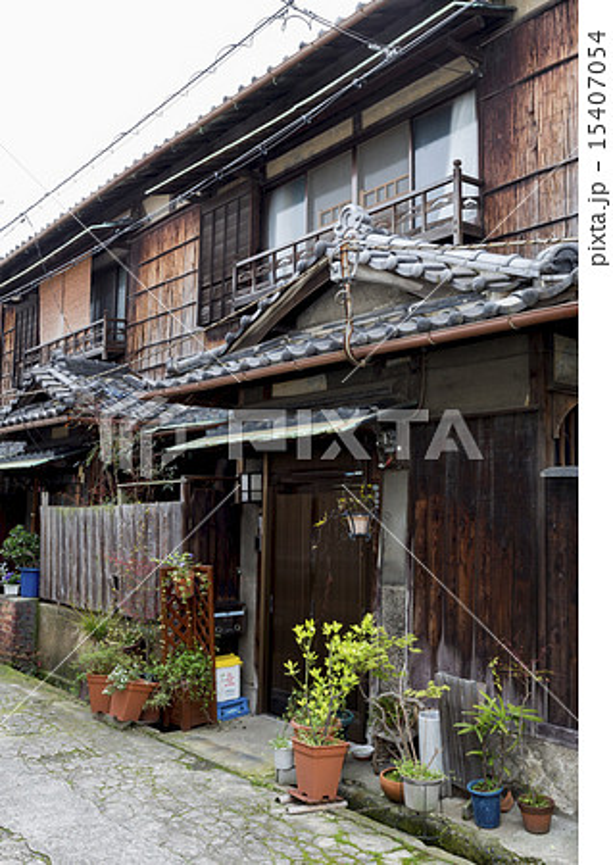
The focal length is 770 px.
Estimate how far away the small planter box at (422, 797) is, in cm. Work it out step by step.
Edge pixels: (403, 795), (440, 795)
Real size ≈ 30.9 cm
Size in the image = 440 − 403 = 37 px
Depth = focal length × real size ÷ size in the image = 770 × 30.9 ÷ 37 = 643.1 cm
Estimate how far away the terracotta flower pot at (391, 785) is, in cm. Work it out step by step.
Edge pixels: (388, 767), (397, 804)
Real size ≈ 32.7 cm
Size in the image = √((397 − 388)² + (804 − 767)²) = 38 px
Depth = focal length × real size ÷ size in the image = 770 × 32.7 ÷ 38 = 662.6 cm
